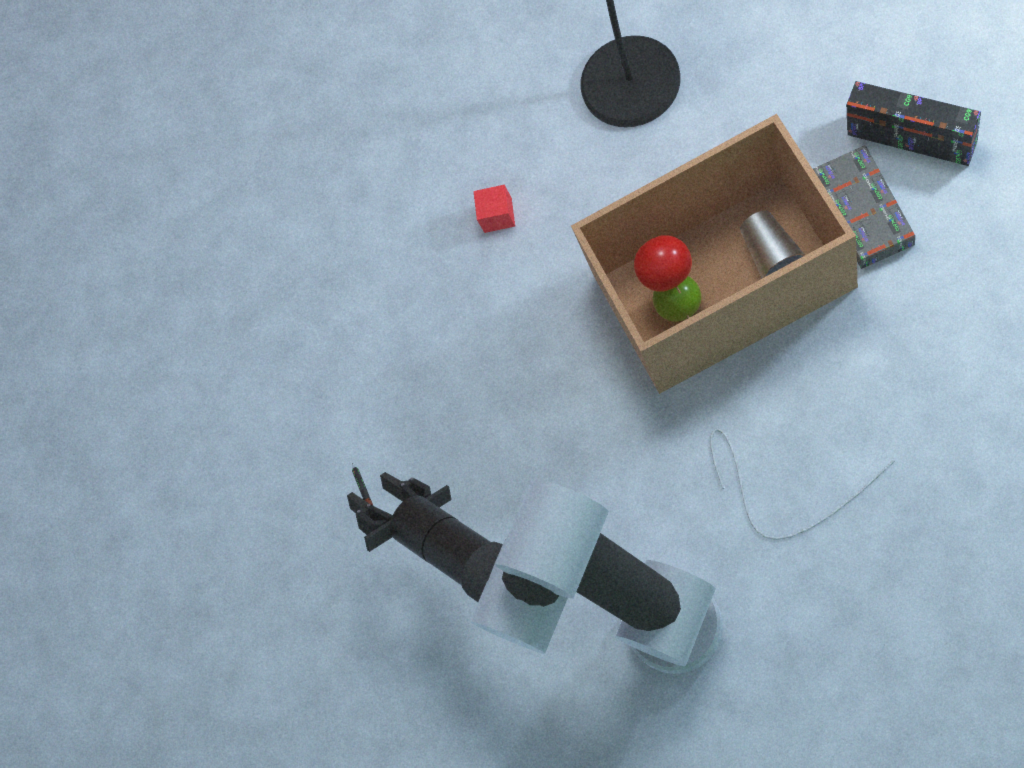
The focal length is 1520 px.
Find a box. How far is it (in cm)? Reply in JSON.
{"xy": [866, 205], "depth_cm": 203.4}
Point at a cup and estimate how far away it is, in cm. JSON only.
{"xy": [769, 243], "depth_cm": 201.3}
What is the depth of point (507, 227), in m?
2.177
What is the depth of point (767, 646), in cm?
191.2
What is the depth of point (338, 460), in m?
2.124
